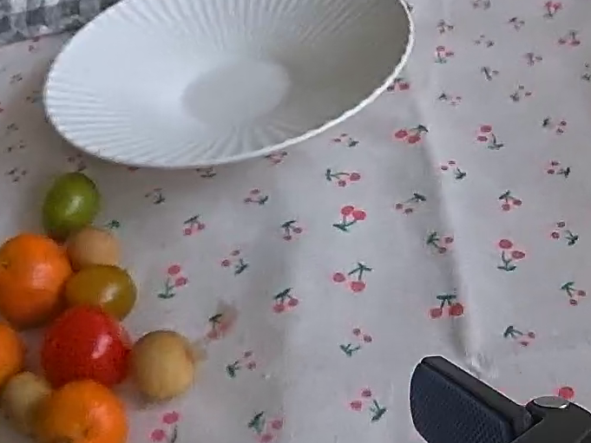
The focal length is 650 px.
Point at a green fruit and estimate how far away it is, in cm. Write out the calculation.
Location: (72, 201)
Edges: (43, 218), (96, 189)
Apparent size = √((96 − 43)² + (218 − 189)²) = 60 px
True size ≈ 3.2 cm
Depth = focal length × true size ÷ apparent size = 650 × 3.2 ÷ 60 = 34.7 cm
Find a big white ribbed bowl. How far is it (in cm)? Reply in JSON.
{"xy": [222, 64], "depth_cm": 41.4}
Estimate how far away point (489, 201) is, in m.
0.29
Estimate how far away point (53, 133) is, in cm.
40.6
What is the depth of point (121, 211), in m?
0.34
